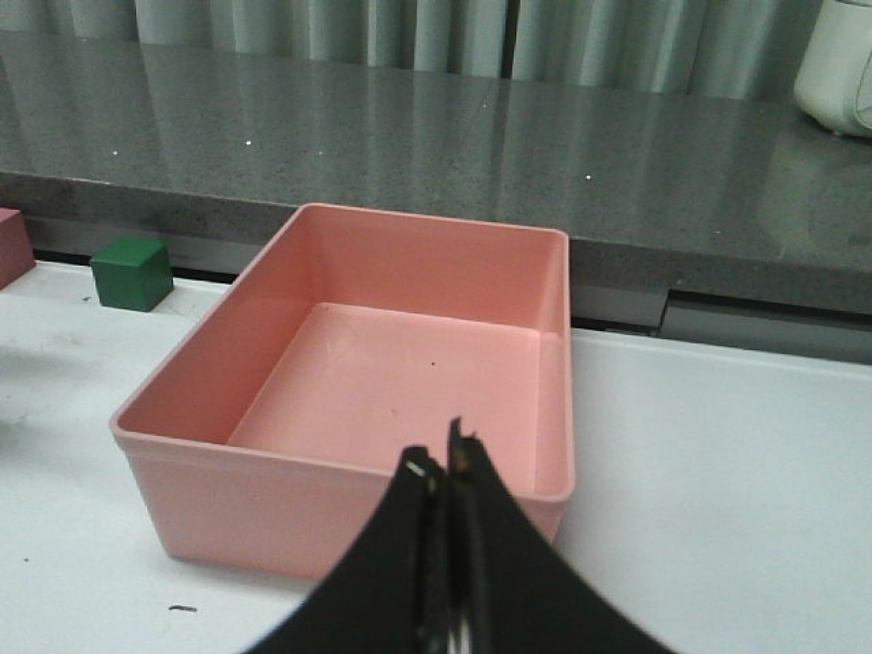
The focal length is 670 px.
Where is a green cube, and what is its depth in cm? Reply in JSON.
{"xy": [131, 271], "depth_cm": 60.4}
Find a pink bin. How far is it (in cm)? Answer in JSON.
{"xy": [374, 326], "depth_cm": 61.6}
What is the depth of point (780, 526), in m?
0.444
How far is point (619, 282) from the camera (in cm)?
61.2
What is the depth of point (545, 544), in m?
0.082
